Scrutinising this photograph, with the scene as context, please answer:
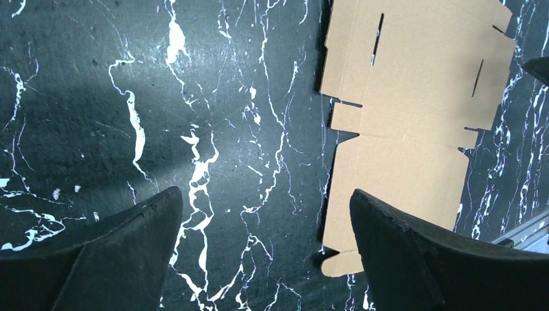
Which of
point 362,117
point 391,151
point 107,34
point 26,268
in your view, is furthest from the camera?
point 391,151

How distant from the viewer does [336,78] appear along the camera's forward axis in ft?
0.865

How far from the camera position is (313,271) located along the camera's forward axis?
0.305m

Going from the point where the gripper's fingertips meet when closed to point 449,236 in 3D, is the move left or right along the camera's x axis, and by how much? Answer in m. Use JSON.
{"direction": "right", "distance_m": 0.056}

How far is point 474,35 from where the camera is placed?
1.145 feet

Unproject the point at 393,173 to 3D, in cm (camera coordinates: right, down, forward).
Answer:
(14.7, 1.8, 33.1)

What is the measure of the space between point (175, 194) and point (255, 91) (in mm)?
121

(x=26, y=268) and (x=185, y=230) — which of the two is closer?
(x=26, y=268)

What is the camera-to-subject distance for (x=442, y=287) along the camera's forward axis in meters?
0.069

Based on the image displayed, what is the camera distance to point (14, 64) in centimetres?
15.8

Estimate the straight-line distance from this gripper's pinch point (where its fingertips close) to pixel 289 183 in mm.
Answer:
117

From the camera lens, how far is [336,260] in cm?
30.8

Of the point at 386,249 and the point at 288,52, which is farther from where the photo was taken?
the point at 288,52

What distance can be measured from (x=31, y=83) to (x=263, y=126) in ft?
0.511

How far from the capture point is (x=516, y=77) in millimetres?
420

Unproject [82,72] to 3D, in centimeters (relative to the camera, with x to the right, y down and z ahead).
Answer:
(-11.7, -5.4, 17.3)

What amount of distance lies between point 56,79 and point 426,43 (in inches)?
13.65

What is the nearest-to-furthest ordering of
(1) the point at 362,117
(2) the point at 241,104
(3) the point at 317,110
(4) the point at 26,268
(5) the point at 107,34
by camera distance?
(4) the point at 26,268 < (5) the point at 107,34 < (2) the point at 241,104 < (3) the point at 317,110 < (1) the point at 362,117

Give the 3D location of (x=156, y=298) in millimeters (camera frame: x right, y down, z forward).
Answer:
(-47, 58, 115)

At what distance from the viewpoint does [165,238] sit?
0.405 feet

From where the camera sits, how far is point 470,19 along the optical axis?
0.339 metres

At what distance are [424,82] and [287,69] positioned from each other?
186 mm

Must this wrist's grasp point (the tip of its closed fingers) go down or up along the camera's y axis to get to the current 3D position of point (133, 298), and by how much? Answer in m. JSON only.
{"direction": "down", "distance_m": 0.030}

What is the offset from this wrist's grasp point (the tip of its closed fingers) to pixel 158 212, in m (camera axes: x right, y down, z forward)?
(-0.044, 0.005, -0.034)

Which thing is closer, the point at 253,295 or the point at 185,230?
the point at 185,230

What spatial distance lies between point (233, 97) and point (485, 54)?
0.361m

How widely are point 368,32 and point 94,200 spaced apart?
0.904 ft
